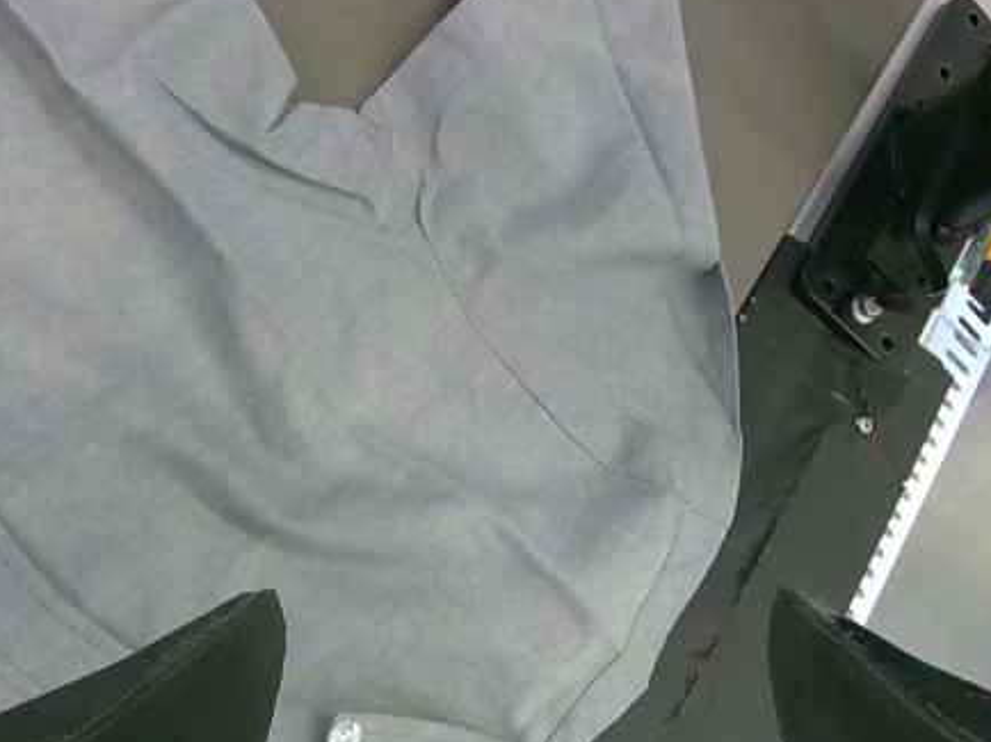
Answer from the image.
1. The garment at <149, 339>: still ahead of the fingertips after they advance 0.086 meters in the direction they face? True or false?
true
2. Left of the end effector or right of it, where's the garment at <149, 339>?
left
